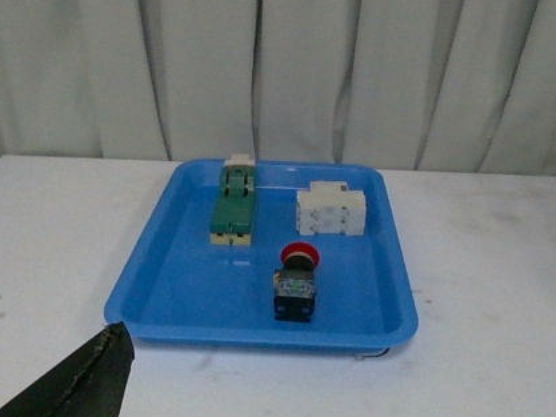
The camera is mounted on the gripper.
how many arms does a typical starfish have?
A typical starfish has five arms.
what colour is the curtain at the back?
The curtain is light grey.
Find which of pixel (502, 321) and the white component at (331, 211) lies farther from the camera.
the white component at (331, 211)
From where the camera stands, is the green-topped block at (232, 201) or the button at (296, 279) closer?
the button
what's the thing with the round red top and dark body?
It looks like a push button switch.
At what distance from the camera does pixel (190, 127) appear?
71.8 cm
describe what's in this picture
A blue tray holding three small parts sits on a pale surface in front of a curtain, with a dark gripper tip at the lower left.
Would you say pixel (343, 232) or pixel (311, 307) is farther from the camera?
pixel (343, 232)
